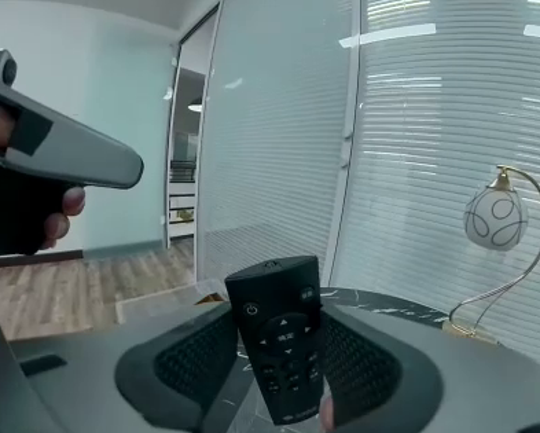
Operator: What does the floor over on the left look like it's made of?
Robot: It looks like wood or wood-effect planks.
Operator: Of the remote control at (279,338) and pixel (231,70), is the latter farther from the camera?
Robot: Yes.
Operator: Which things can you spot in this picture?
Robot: I can see a black remote control, gripper jaws, a lamp with a patterned shade, a dark marbled tabletop, glass panels with blinds, a doorway, and some fingers on a grey device.
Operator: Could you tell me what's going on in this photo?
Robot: A gripper with dark textured pads holds a black remote control above a dark marbled table with a curvy lamp on it, in a room with glass panels and blinds, while someone's hand grips a grey device at the left.
